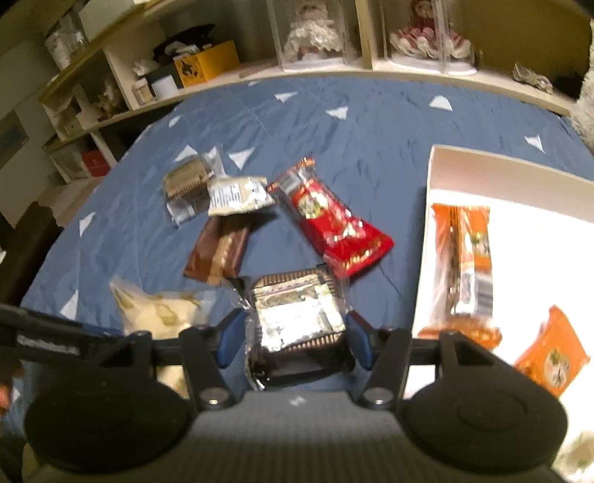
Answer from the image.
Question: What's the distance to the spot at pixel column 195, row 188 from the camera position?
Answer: 10.8 in

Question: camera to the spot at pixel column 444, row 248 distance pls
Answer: 7.4 in

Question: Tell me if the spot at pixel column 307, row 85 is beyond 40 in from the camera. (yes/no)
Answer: No

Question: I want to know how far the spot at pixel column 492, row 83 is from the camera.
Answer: 13.5 in

